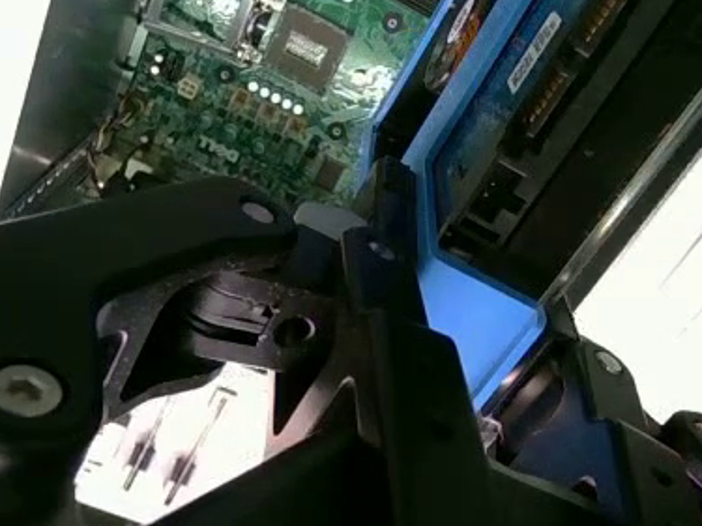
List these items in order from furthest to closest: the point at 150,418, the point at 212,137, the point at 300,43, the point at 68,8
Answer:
the point at 150,418 → the point at 212,137 → the point at 300,43 → the point at 68,8

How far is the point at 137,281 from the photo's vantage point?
8.8 centimetres

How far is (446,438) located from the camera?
0.266ft

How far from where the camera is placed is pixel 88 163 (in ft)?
1.56

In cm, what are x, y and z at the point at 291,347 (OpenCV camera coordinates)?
(-0.9, 1.3, 11.3)

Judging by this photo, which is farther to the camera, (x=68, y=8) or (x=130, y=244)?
(x=68, y=8)

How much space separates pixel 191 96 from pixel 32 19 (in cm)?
14.9

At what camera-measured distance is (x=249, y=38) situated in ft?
1.46

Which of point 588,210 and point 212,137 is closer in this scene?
point 588,210

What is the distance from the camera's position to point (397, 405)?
0.08 metres

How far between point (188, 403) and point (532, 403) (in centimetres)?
50.8

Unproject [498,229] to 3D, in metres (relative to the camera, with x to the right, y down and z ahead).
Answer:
(0.028, -0.006, 0.137)

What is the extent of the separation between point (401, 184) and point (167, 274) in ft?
0.23

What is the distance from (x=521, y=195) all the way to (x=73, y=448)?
0.09 metres

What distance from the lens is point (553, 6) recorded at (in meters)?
0.13

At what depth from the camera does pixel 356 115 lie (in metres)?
0.47

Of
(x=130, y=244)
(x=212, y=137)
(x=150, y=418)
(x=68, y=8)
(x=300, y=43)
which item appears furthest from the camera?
(x=150, y=418)

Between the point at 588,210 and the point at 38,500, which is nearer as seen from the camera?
the point at 38,500

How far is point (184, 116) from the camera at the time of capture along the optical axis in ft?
1.56

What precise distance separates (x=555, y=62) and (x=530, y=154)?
0.02 metres

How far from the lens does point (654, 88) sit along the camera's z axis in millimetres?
121

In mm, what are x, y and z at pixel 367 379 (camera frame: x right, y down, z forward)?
(2, 14, 88)

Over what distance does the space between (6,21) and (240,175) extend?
19.5 centimetres
